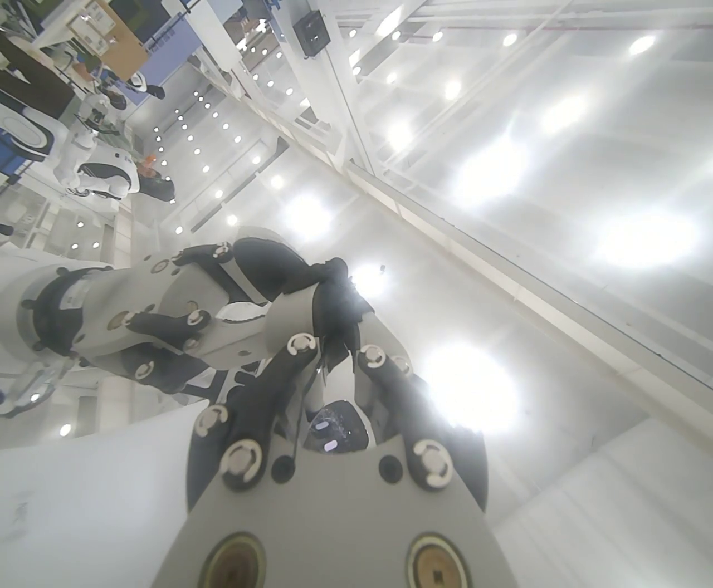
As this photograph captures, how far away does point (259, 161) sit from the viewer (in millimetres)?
6038

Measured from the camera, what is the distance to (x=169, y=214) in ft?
20.281

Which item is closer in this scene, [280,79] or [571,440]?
[571,440]

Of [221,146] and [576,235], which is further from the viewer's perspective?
[221,146]

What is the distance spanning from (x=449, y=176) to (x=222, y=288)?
5670mm

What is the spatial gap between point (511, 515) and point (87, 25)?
6.648 m

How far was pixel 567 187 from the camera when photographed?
388.6cm

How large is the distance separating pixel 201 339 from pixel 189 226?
7.145m

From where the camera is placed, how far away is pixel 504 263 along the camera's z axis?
4140 mm

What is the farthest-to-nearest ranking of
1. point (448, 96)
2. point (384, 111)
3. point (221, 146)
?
point (221, 146) → point (384, 111) → point (448, 96)

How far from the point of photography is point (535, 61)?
4216 millimetres

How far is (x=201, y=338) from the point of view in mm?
121

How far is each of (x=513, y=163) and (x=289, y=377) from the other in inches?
220.93

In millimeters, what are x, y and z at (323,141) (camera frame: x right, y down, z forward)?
(-454, -3510, 5783)

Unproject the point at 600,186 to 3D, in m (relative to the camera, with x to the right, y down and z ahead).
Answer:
(3.808, -1.556, 3.678)

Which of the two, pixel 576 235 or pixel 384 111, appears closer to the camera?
pixel 576 235

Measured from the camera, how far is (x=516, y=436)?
13.315 feet

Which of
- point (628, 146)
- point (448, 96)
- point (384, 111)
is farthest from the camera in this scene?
point (384, 111)

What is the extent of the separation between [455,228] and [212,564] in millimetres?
5123

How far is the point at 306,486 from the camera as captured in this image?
0.058m

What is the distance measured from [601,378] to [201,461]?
565.8cm

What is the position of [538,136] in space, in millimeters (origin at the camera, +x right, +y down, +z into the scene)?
(3236, -2570, 4116)

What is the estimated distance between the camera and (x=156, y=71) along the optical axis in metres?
4.879
